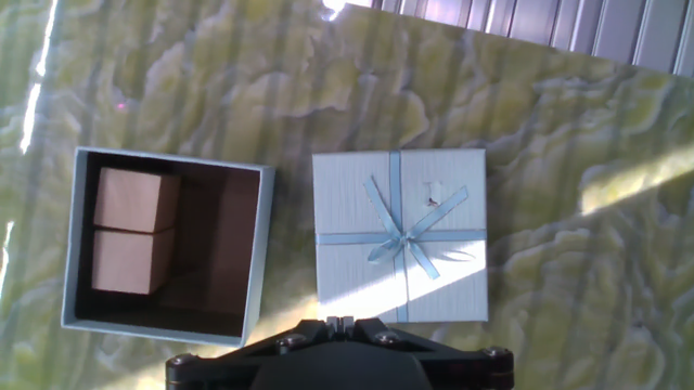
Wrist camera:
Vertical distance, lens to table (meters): 0.44
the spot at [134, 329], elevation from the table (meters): 0.05
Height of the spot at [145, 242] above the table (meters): 0.05
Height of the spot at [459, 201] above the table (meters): 0.04
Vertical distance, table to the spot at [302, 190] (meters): 0.00
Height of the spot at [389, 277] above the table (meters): 0.03
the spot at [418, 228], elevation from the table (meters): 0.04
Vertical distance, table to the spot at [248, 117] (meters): 0.00
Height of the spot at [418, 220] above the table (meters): 0.04
